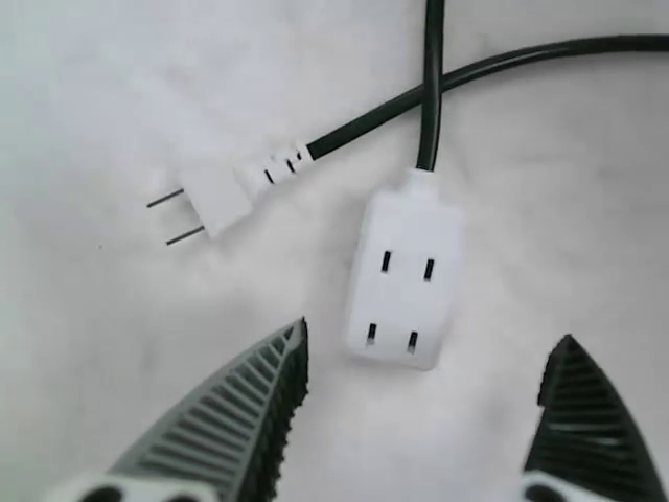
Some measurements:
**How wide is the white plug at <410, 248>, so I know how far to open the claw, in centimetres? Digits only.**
3.0

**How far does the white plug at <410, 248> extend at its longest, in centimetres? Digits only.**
5.9

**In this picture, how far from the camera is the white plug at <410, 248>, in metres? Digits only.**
0.140

